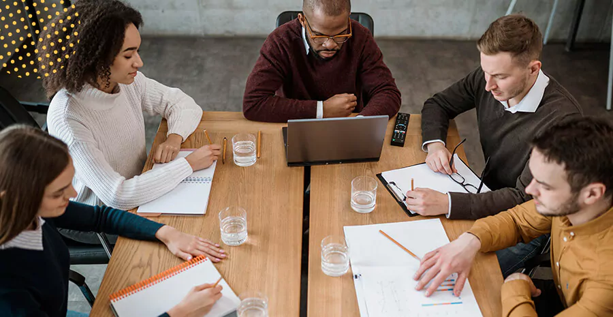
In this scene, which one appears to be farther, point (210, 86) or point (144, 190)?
point (210, 86)

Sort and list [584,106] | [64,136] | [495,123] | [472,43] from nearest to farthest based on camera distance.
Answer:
[64,136], [495,123], [584,106], [472,43]

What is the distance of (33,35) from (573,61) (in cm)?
429

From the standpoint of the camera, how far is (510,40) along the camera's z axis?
1646 mm

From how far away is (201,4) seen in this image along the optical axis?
423 cm

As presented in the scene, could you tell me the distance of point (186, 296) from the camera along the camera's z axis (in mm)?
1307

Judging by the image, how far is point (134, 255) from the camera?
147 cm

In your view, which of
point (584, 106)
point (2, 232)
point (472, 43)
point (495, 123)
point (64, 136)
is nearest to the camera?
point (2, 232)

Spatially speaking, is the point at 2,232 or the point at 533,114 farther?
the point at 533,114

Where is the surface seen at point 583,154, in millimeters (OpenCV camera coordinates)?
(676, -10, 1216)

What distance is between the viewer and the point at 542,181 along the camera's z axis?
1.27 meters

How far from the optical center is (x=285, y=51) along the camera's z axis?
214 centimetres

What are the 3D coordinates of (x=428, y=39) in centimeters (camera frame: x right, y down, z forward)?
(108, -105, 439)

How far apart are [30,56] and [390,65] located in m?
2.95

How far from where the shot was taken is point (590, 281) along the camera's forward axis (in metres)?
1.28

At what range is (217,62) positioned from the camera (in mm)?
4090

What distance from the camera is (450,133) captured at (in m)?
2.00

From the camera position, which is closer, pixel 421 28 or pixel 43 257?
pixel 43 257

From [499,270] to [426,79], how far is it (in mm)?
2670

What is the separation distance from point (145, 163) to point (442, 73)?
2.77 metres

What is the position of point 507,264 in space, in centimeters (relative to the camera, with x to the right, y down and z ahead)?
(73, 39, 182)

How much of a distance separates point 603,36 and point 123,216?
4359 millimetres

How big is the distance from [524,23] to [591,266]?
824 millimetres
